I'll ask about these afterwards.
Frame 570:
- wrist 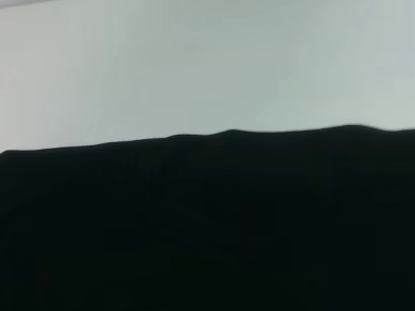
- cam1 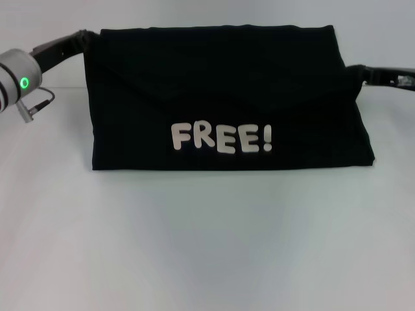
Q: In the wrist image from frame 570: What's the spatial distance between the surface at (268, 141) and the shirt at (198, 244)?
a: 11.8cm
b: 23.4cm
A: a: 11.8cm
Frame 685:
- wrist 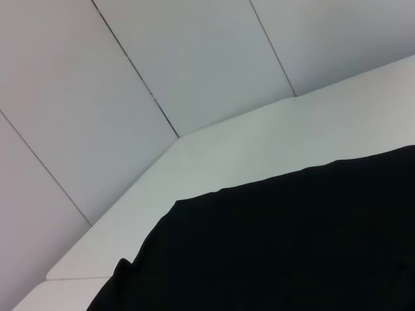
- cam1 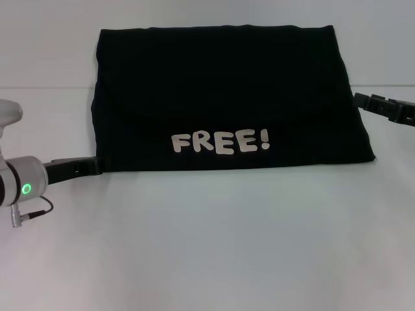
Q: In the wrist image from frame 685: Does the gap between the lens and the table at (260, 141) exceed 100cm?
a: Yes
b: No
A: b: No
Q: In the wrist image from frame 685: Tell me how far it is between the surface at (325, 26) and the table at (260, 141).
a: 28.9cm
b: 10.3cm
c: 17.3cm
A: a: 28.9cm
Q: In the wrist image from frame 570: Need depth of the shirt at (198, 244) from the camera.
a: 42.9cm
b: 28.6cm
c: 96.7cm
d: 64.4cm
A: a: 42.9cm
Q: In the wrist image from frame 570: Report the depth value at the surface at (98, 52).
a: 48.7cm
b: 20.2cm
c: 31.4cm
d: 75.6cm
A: d: 75.6cm
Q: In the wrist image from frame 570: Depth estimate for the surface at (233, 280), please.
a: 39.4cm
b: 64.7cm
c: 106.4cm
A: a: 39.4cm
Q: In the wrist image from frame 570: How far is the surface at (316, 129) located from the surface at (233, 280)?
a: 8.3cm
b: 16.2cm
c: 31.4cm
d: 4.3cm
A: b: 16.2cm
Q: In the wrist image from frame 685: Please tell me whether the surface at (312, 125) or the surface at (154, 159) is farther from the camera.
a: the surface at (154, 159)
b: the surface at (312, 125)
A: a: the surface at (154, 159)
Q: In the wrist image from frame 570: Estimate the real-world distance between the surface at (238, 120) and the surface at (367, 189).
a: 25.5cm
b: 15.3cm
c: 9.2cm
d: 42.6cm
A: b: 15.3cm
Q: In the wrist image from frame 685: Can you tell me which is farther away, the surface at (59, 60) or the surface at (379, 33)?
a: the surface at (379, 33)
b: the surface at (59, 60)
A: b: the surface at (59, 60)
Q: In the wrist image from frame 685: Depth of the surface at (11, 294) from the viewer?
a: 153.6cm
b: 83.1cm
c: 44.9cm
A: b: 83.1cm
